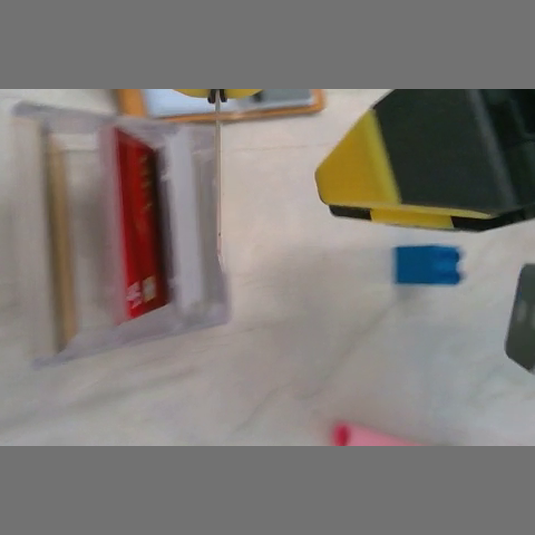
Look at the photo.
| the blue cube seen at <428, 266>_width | 3 cm. |
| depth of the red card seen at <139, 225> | 21 cm. |
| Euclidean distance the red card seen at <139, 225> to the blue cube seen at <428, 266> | 24 cm. |
